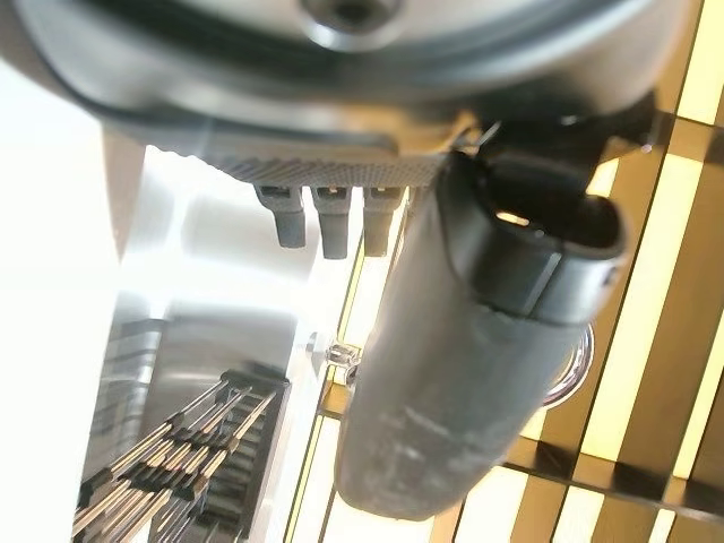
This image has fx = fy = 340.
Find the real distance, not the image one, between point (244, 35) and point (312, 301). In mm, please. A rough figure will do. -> approximately 433 millimetres
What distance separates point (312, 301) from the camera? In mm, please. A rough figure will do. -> approximately 466 millimetres
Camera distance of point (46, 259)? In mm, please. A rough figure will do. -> approximately 69 millimetres
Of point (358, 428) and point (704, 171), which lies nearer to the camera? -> point (358, 428)
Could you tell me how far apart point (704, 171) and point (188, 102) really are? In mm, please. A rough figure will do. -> approximately 916 millimetres
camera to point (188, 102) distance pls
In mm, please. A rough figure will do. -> approximately 50 millimetres
